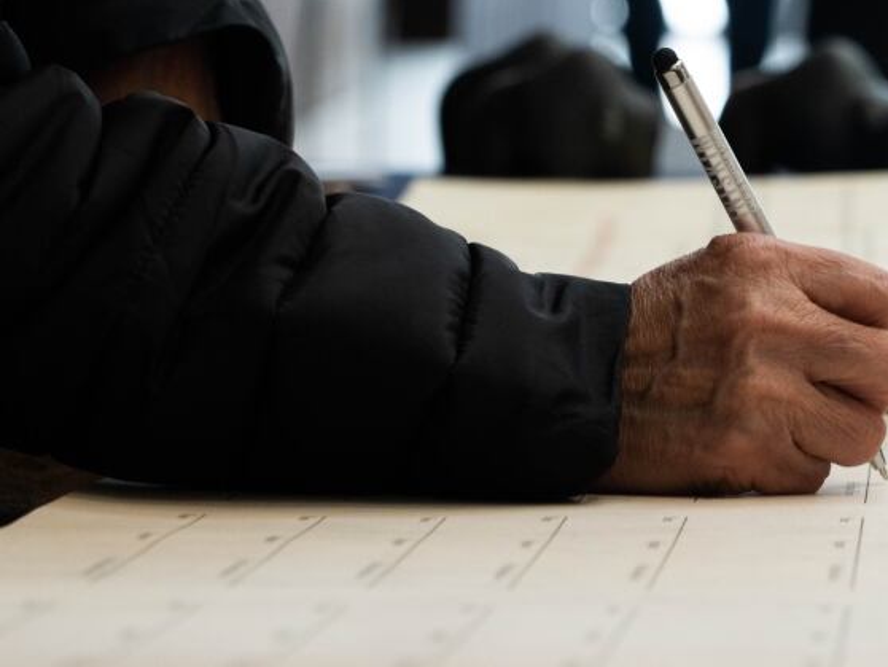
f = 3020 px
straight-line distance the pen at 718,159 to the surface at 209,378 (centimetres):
16.1
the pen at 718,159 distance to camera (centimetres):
84.7
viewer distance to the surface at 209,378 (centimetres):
78.3
